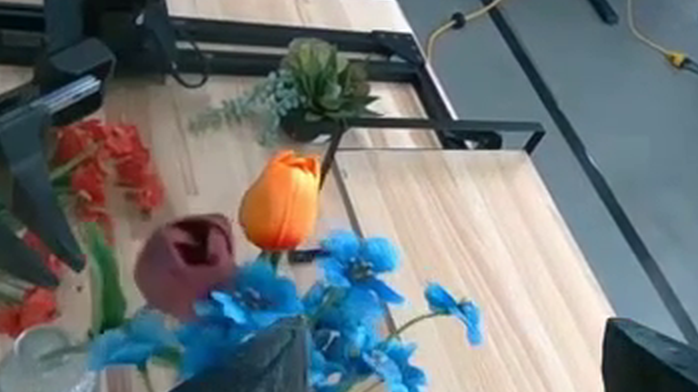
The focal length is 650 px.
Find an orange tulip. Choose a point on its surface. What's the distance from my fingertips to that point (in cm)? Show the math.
Where the fingertips would meet: at (470, 338), depth: about 10.9 cm
Orange tulip: at (283, 197), depth: about 26.6 cm
Ahead = object depth - fingertip depth = 26.6 - 10.9 = 15.7 cm
Right of the fingertips: about -6.1 cm
Down from the fingertips: about -3.1 cm
Total distance = sqrt(ahead^2 + right^2 + down^2) = sqrt(15.7^2 + (-6.1)^2 + (-3.1)^2) = 17.1 cm
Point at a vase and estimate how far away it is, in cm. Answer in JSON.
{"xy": [43, 381], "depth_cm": 38.1}
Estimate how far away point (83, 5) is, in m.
0.660
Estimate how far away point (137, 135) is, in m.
0.627
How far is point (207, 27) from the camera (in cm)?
75.5
